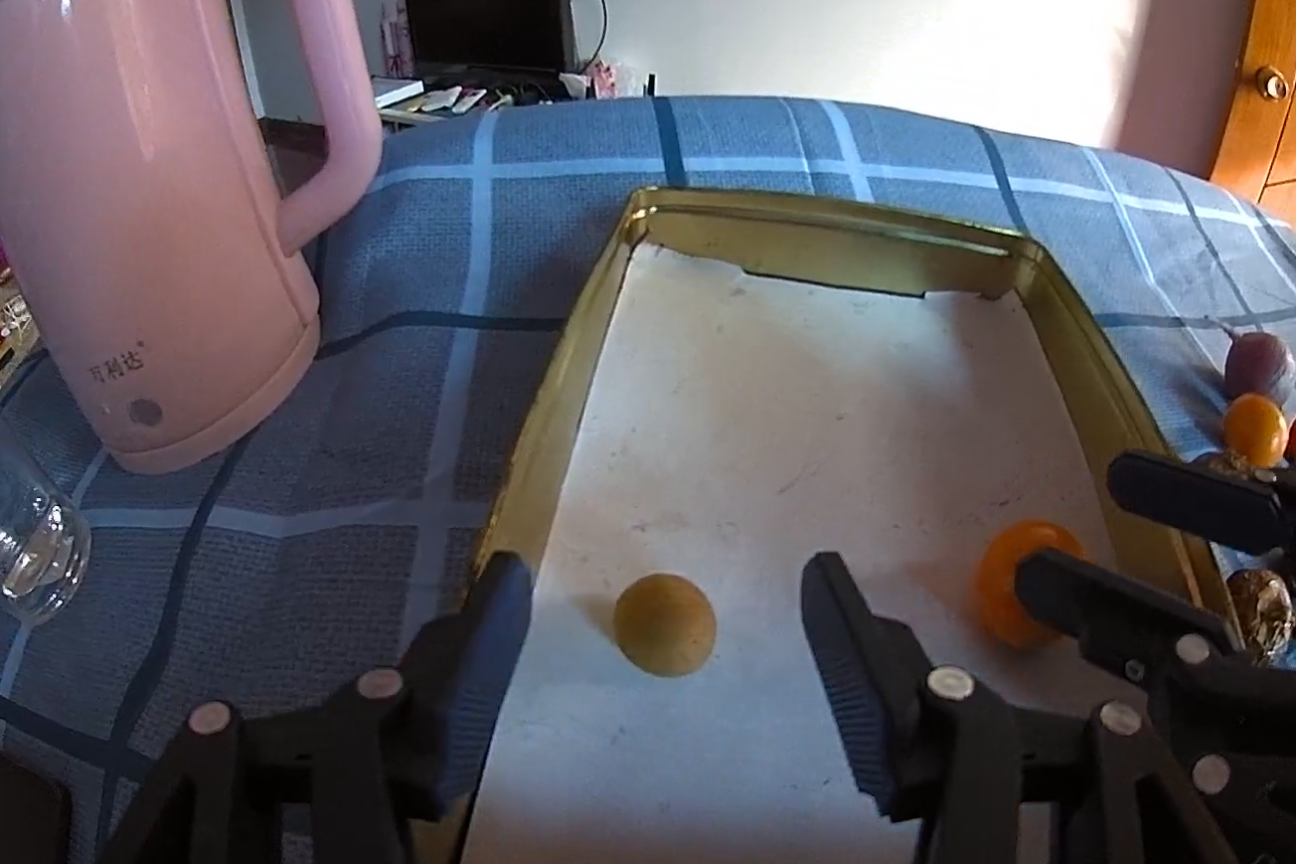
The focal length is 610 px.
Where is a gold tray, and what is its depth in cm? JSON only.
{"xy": [533, 430], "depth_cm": 15.9}
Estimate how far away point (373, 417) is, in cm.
22.1
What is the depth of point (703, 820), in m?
0.120
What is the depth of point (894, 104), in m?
1.186
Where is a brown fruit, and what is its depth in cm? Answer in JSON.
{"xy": [664, 625], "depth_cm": 13.7}
